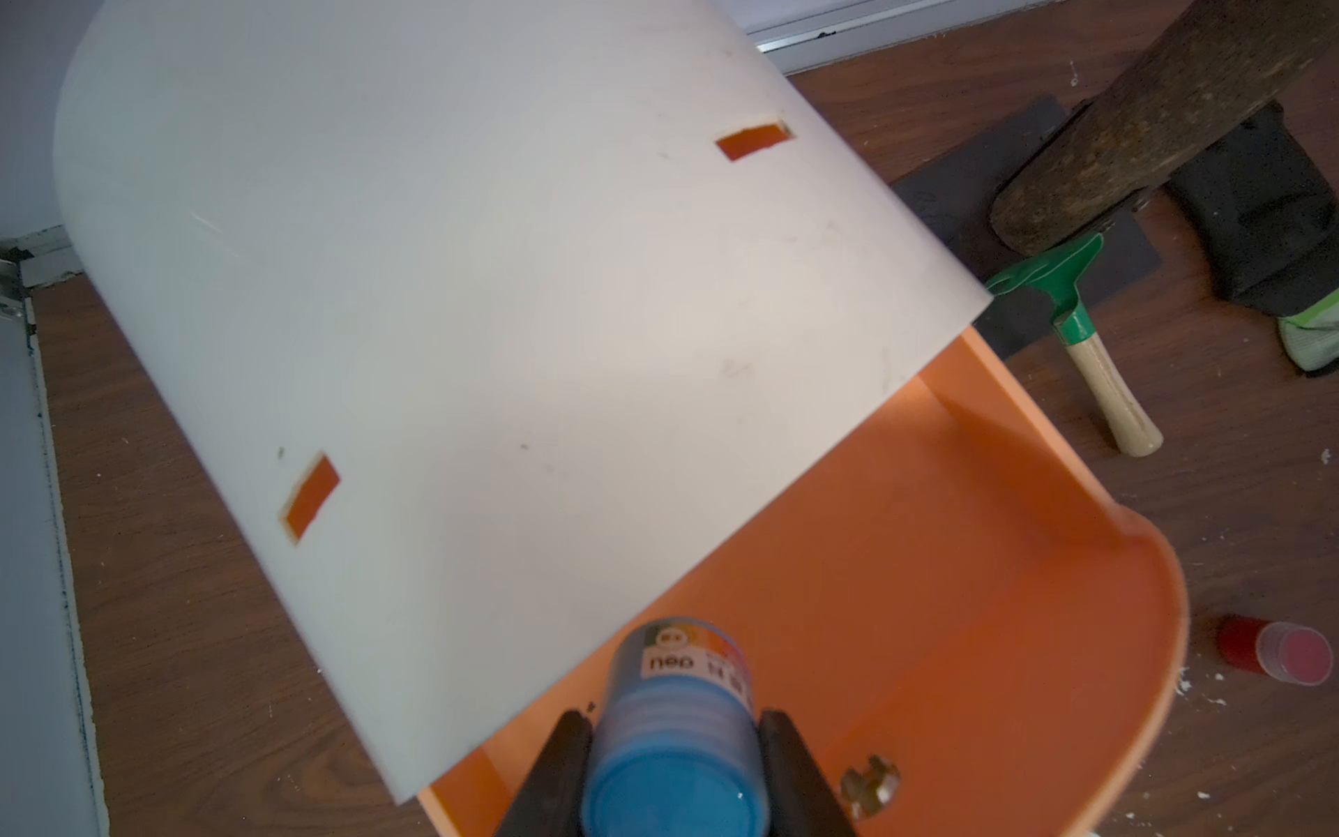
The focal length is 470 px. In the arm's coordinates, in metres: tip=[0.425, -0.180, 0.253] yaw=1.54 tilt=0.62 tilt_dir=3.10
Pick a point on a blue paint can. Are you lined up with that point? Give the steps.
Blue paint can: pixel (678, 730)
Spot straight below the gripper: (670, 722)
Offset right in the image ~ 0.001 m
Offset up in the image ~ 0.006 m
Image right, in the arm's axes = (cos(yaw), sin(yaw)) = (cos(1.54), sin(1.54)) = (0.031, 1.000)
Image up, in the arm's axes = (-sin(yaw), cos(yaw)) = (-1.000, 0.031)
Move = offset right * image right + offset up * image up = 0.001 * (0.031, 1.000) + 0.006 * (-1.000, 0.031) = (-0.006, 0.001) m
Target = tip + move = (0.425, -0.180) + (-0.006, 0.001) = (0.419, -0.179) m
Length of the move = sqrt((-0.006)**2 + 0.001**2) = 0.006 m
Lined up (within 0.02 m)? 0.006 < 0.02, so yes
